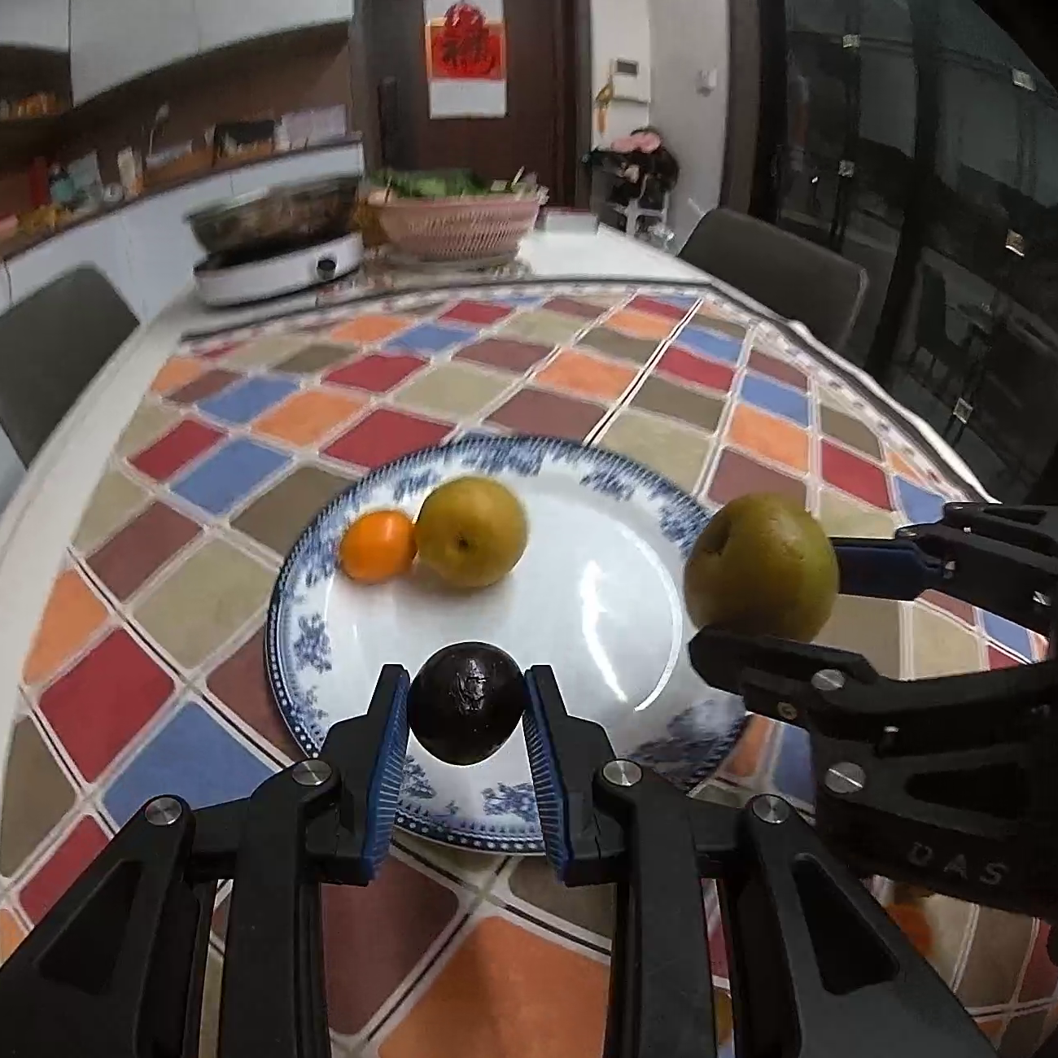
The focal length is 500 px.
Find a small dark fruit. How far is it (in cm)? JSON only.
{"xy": [468, 714], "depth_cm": 10.0}
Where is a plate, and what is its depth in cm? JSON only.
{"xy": [622, 489], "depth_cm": 25.8}
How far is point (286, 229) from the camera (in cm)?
50.0
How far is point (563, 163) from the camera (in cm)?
172.6
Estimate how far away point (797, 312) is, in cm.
53.4
